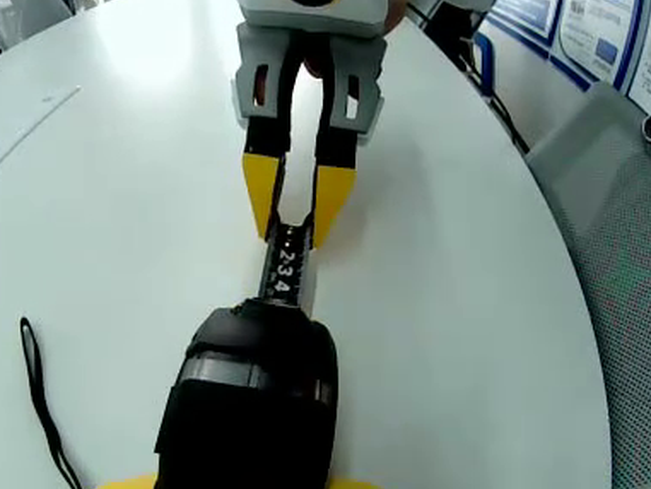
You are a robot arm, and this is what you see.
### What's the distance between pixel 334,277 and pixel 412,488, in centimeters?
12.7 cm

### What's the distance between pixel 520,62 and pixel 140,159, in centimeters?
287.8 cm

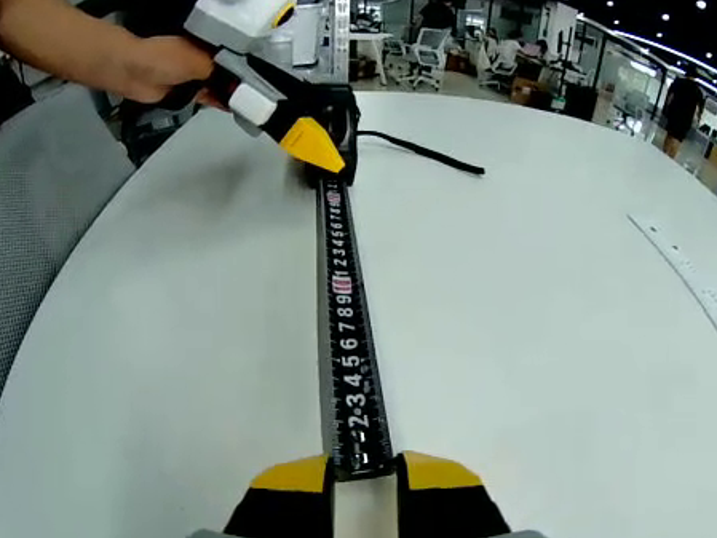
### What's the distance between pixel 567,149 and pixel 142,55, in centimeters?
55.8 cm

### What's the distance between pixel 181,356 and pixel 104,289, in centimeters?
10.6 cm

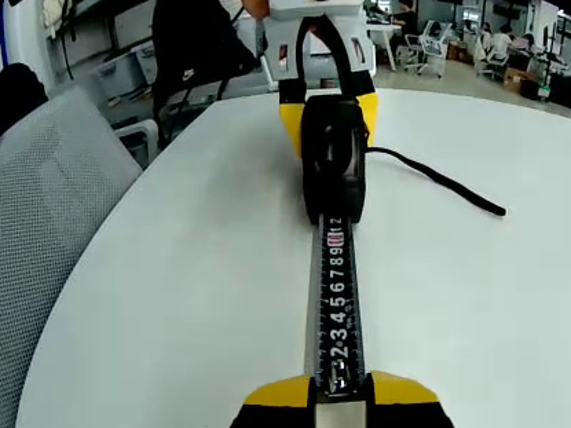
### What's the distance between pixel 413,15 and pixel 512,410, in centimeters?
535.5 cm

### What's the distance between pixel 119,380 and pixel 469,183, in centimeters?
33.9 cm

